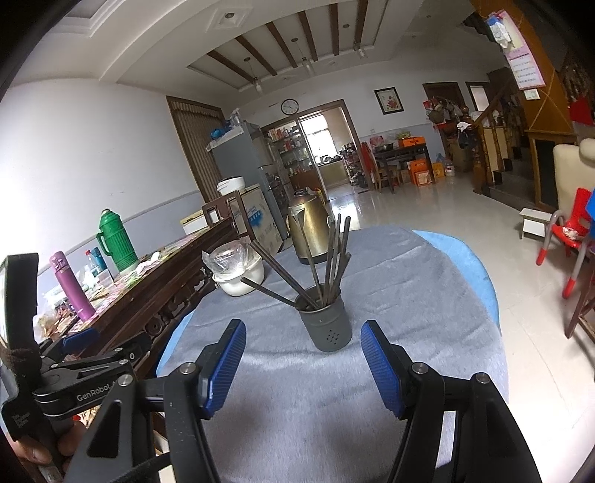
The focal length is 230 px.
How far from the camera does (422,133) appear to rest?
3.64m

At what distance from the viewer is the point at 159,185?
1.86 meters

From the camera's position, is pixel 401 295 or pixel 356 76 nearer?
pixel 401 295

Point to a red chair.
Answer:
(569, 237)

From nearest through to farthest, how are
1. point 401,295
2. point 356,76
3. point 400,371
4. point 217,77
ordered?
point 400,371
point 401,295
point 217,77
point 356,76

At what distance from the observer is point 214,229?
1000mm

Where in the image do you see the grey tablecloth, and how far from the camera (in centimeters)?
(408,297), 42.9 centimeters

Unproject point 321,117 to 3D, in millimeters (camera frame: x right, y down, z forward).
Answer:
(427, -3060, 4131)

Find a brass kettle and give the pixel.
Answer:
(309, 229)

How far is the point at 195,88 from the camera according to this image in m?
2.33

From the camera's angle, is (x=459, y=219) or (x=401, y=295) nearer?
(x=401, y=295)

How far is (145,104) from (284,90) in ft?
10.00

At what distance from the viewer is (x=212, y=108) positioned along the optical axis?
3078 millimetres

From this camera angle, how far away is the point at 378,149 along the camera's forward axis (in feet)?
12.11

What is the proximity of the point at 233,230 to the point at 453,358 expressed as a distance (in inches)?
44.05

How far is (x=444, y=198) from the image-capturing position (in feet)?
8.40

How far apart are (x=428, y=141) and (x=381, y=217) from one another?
266.9cm

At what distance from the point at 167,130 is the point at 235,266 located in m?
2.48

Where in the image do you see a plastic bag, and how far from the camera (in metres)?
[237, 270], 0.670 metres

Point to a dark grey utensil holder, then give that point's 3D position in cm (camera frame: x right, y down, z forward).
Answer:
(328,323), at (4.3, 9.7, 35.4)

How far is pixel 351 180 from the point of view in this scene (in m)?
4.82

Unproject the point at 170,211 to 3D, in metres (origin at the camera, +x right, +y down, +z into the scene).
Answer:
(-1.300, -0.499, 1.971)
